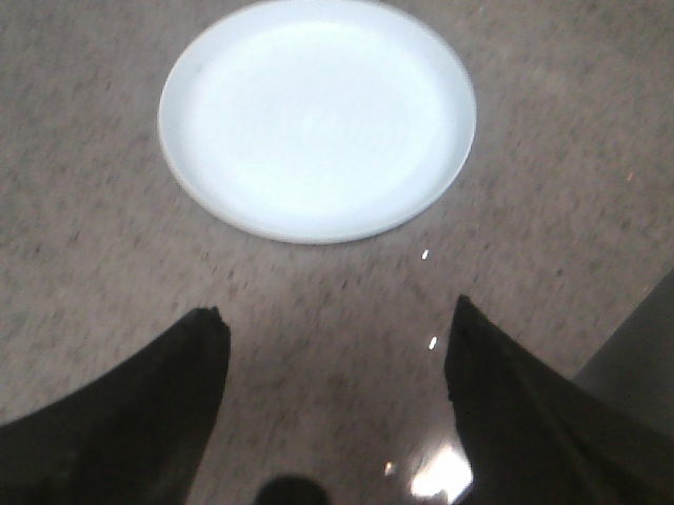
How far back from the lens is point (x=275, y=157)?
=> 0.305 m.
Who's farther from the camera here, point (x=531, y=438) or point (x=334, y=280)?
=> Point (x=334, y=280).
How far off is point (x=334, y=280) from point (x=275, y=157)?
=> 0.084 m.
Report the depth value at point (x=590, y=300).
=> 0.270 m.
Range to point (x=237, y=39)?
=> 0.337 m.
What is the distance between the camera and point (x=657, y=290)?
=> 0.273 m.
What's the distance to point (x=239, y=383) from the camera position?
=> 0.253 m.
